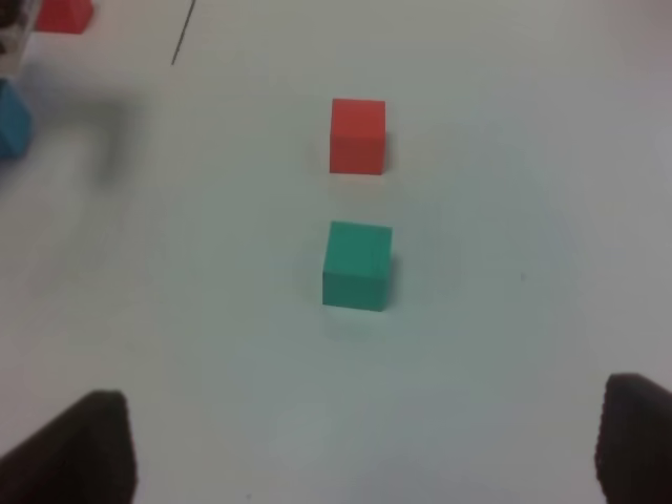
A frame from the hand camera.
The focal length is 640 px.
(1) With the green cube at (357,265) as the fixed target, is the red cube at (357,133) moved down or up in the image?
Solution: Down
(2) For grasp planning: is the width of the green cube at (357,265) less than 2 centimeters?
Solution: Nope
